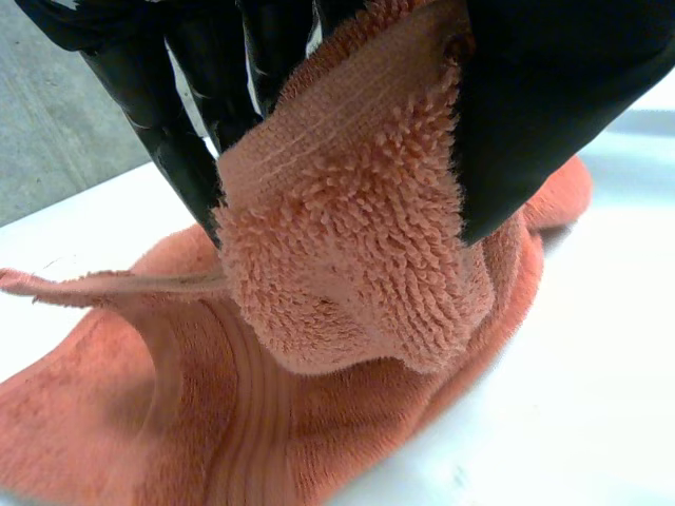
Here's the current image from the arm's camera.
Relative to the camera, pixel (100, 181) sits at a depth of 64.6 cm.
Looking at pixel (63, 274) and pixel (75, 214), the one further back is pixel (75, 214).
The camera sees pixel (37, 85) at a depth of 55.8 cm.
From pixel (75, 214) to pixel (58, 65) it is 21.2 cm.
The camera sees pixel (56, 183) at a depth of 60.7 cm.
